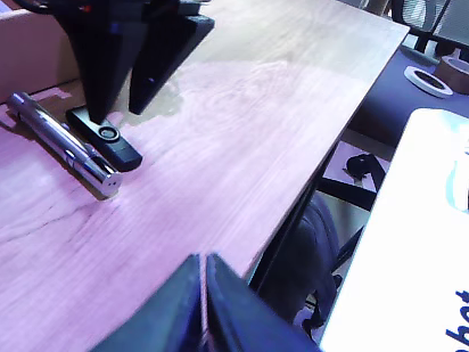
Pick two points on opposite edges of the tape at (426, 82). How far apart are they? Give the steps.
Real span ≈ 12.3 cm
Opposite edges: (404, 71), (451, 94)
Span in the image = √((451 - 404)² + (94 - 71)²) = 52 px
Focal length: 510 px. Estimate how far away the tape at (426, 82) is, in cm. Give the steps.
Depth = focal length · real span / span in the image = 510 · 12.3 / 52 = 120.6 cm
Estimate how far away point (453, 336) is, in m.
0.295
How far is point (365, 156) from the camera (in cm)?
150.8
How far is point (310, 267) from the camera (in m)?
0.931
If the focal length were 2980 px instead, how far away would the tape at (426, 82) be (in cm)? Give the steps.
Depth = focal length · real span / span in the image = 2980 · 12.3 / 52 = 704.9 cm
